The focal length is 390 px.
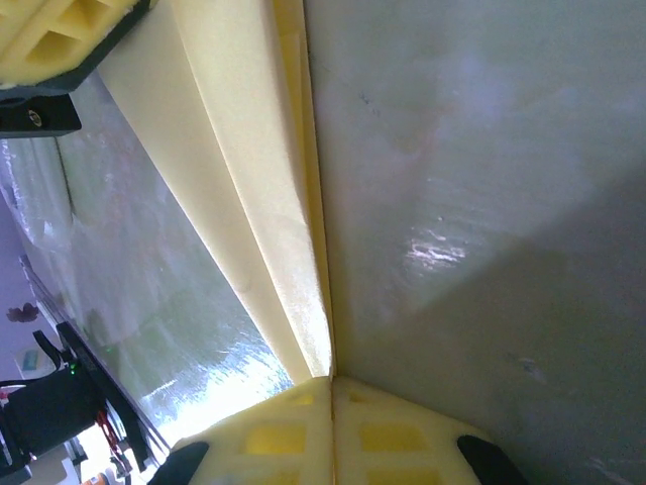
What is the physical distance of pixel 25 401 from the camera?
33.2 centimetres

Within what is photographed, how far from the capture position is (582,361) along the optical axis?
0.051m

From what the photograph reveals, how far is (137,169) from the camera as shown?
0.139 m

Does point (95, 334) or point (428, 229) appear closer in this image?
point (428, 229)

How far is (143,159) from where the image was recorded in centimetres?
13.3

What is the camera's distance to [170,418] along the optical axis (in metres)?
0.227

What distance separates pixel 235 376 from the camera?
13.6 centimetres

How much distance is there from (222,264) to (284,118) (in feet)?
0.176

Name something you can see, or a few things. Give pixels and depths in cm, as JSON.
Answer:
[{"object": "creased paper", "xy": [267, 202], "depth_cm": 8.7}]

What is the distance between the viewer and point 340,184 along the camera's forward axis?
0.236 ft

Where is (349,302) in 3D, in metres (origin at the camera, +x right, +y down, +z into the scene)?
(0.005, 0.012, 0.081)

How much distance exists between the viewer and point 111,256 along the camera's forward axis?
0.666ft

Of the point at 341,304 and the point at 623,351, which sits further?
the point at 341,304

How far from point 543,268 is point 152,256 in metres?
0.144

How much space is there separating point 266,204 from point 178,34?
46mm

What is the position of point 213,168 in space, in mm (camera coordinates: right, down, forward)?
(-29, -19, 102)

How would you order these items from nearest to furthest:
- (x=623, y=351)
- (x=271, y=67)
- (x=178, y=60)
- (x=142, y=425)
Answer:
(x=623, y=351)
(x=271, y=67)
(x=178, y=60)
(x=142, y=425)

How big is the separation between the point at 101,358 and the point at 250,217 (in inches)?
12.58
